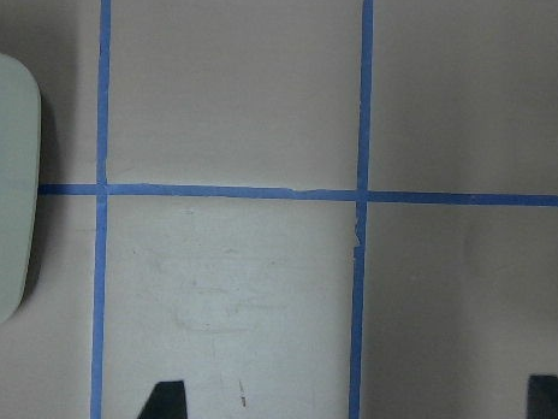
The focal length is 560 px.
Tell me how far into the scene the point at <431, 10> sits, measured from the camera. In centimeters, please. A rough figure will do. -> 50 centimeters.
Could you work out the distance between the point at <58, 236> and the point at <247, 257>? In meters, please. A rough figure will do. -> 0.18 meters.
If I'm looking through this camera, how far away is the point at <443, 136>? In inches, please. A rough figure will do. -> 20 inches.
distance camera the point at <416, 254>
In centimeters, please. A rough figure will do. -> 51 centimeters.
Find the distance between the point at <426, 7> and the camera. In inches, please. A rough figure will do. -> 20 inches.
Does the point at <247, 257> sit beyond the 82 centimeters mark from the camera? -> No.
